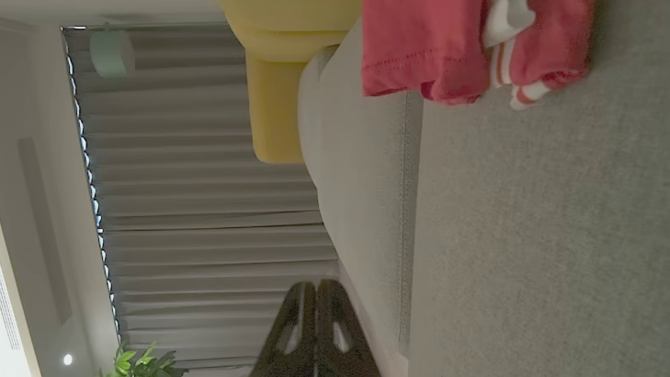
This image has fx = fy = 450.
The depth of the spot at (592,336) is 15.6 centimetres.
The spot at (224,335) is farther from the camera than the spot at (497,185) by 373.5 centimetres.
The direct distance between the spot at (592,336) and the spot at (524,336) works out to 4.2 centimetres.
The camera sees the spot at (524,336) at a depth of 19.6 centimetres.
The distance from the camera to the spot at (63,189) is 352.8 centimetres.
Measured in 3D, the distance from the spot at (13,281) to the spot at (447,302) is 348.1 centimetres.
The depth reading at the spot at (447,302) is 29.1 centimetres.
